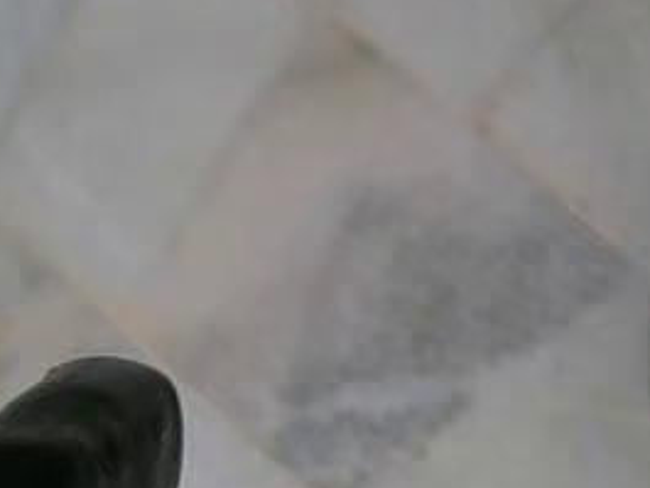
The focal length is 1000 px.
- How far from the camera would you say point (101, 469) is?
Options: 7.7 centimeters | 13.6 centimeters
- 7.7 centimeters
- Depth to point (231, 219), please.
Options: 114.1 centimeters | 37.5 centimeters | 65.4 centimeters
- 65.4 centimeters
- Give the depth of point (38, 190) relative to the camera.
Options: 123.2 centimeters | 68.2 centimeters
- 68.2 centimeters
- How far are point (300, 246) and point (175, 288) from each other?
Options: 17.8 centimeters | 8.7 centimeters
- 8.7 centimeters
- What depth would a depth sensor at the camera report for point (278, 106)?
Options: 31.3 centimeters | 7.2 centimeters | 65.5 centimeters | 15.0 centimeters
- 65.5 centimeters
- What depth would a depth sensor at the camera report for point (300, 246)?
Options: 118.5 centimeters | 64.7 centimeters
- 64.7 centimeters
